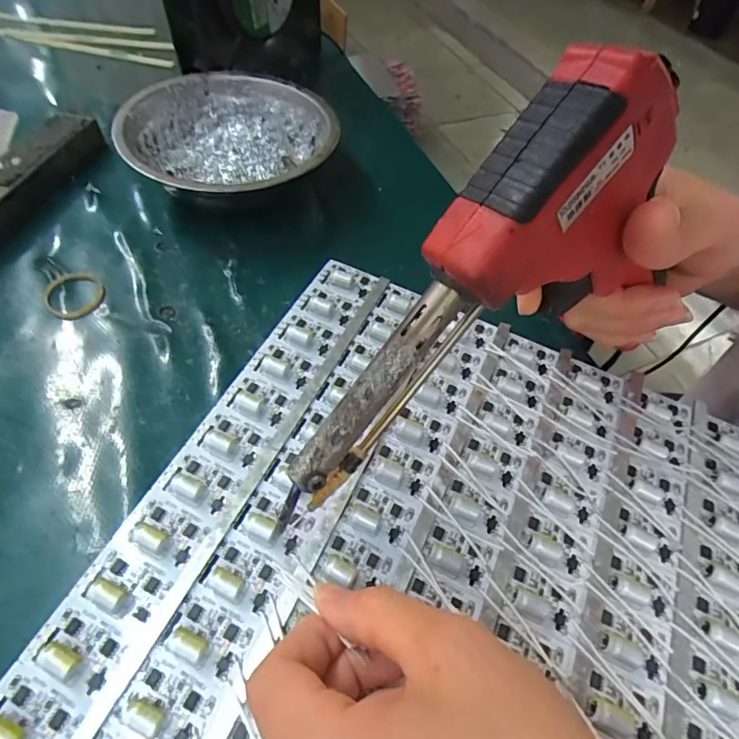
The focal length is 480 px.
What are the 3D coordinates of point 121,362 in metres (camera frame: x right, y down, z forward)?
(-0.122, -0.003, 0.234)

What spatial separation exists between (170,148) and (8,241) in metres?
0.115

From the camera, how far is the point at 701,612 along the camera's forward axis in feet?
0.617

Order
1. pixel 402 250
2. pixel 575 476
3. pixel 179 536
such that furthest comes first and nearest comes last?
pixel 402 250, pixel 575 476, pixel 179 536

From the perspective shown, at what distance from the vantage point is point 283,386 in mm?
230

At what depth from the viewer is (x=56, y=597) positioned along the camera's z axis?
6.97 inches

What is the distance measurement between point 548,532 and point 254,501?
0.410ft

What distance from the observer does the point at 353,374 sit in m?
0.236

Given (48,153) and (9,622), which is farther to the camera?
(48,153)

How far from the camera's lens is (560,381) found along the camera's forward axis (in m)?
0.244

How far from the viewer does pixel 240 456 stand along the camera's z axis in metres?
0.210

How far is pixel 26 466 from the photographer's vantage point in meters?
0.201

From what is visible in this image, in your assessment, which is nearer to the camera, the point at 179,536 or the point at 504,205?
the point at 504,205

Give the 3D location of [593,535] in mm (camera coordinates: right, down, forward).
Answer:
(95, 70, 202)

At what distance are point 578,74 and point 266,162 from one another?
213mm

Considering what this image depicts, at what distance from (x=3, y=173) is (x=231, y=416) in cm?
21.4

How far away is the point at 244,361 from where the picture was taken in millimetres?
241

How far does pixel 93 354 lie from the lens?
0.237 metres

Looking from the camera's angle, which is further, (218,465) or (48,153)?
(48,153)

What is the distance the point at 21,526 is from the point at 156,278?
140 mm

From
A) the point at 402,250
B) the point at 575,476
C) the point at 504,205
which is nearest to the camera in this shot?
the point at 504,205

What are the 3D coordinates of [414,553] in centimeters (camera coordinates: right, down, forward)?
(1.8, 7.4, 19.0)

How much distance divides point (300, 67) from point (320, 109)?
14.3cm
